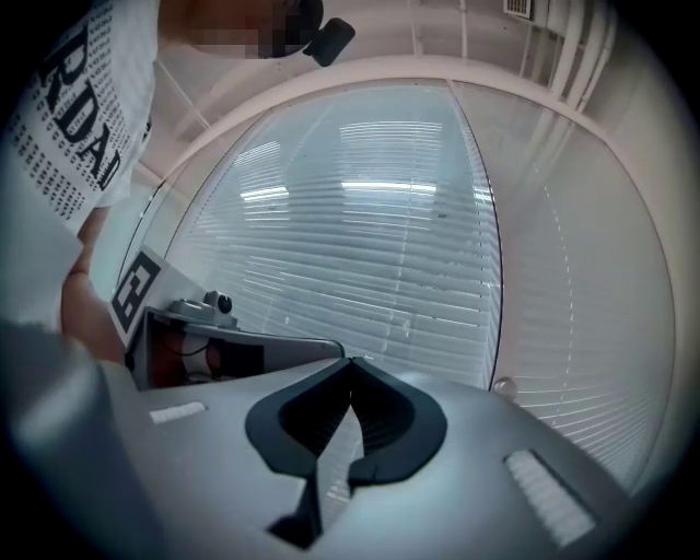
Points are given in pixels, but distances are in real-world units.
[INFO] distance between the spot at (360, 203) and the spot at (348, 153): 23 centimetres
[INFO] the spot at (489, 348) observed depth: 21 centimetres
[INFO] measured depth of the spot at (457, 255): 27 centimetres
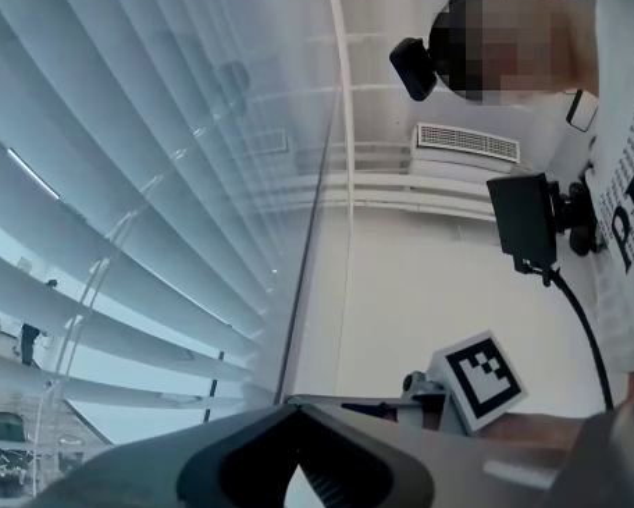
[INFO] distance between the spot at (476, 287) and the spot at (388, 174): 128 centimetres
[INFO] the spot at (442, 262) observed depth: 190 centimetres
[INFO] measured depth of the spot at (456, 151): 164 centimetres
